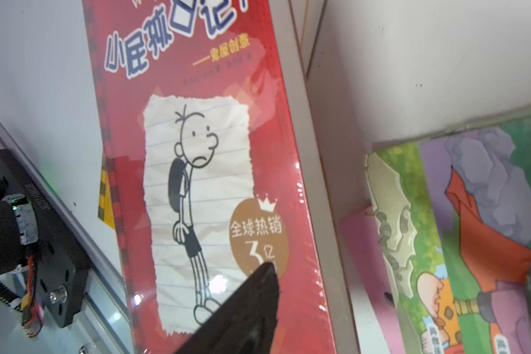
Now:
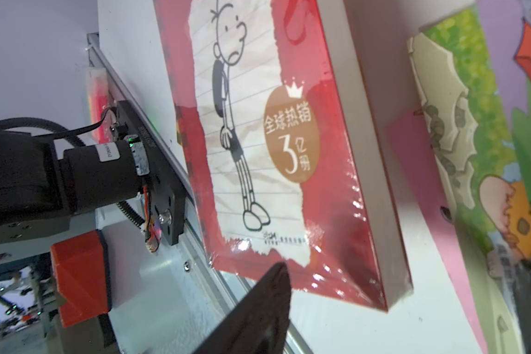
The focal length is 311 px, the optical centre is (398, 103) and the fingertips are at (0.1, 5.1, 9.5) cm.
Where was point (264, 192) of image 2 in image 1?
[223, 289]
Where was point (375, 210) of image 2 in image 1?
[338, 310]
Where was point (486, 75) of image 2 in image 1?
[424, 195]
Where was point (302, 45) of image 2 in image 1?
[278, 170]
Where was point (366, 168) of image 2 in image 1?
[331, 275]
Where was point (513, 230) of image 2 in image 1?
[441, 316]
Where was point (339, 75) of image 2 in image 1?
[311, 201]
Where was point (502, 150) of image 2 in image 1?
[434, 253]
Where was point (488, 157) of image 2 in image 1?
[424, 258]
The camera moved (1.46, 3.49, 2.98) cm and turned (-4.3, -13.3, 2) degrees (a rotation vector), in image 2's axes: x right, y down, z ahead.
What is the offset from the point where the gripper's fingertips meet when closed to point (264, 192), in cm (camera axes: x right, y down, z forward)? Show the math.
Match in image 1: (223, 289)
Lens distortion: small, but non-square pixels can throw off triangulation
Estimated depth ≈ 13.0 cm
Right of the camera ≈ -5.6 cm
Down from the camera ≈ 3.5 cm
From the fingertips = (right, down, depth) − fingertips = (-5.6, 3.5, 13.0) − (0.1, 5.1, 9.5) = (-5.7, -1.6, 3.5) cm
Would closing now pinch that exact spot? no
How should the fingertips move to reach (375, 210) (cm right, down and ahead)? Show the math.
Match in image 1: (338, 310)
Lens distortion: small, but non-square pixels can throw off triangulation
Estimated depth ≈ 9.8 cm
Right of the camera ≈ -0.7 cm
Down from the camera ≈ 3.2 cm
From the fingertips = (right, down, depth) − fingertips = (-0.7, 3.2, 9.8) − (0.1, 5.1, 9.5) = (-0.8, -1.9, 0.3) cm
Would closing now pinch that exact spot? maybe
